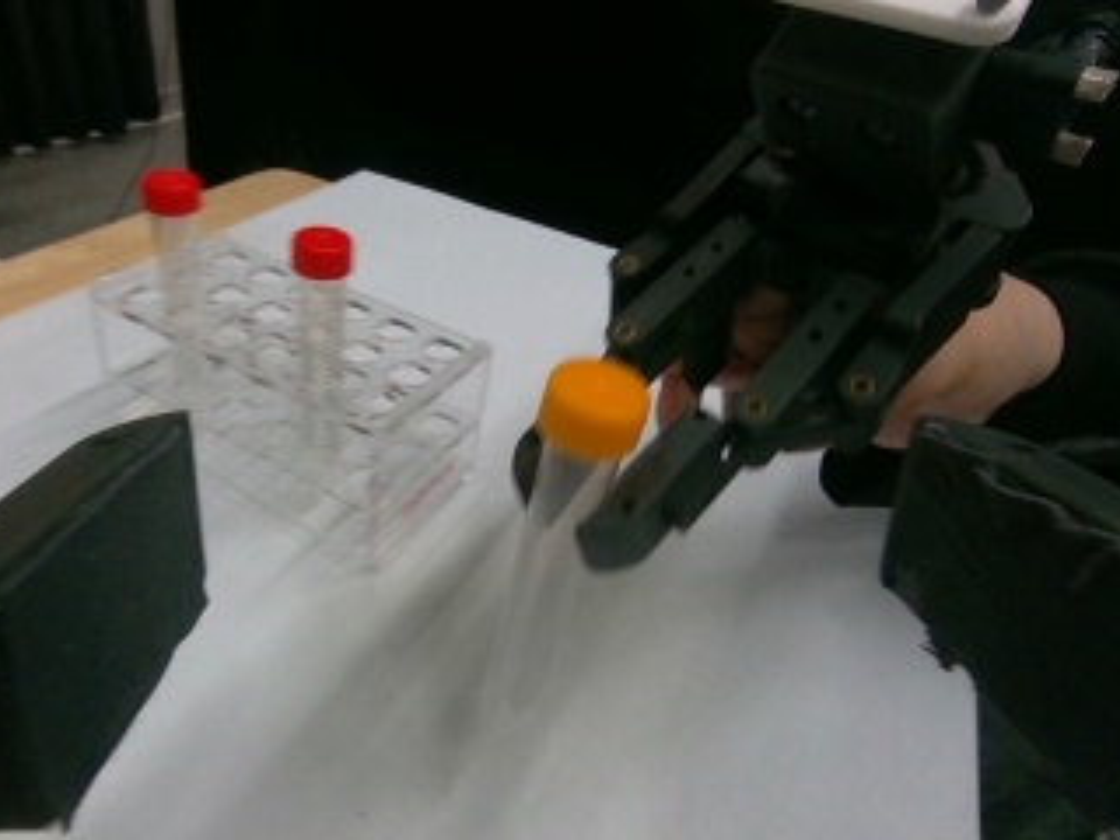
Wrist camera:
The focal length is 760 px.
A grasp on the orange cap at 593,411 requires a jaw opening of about 2.0 centimetres.
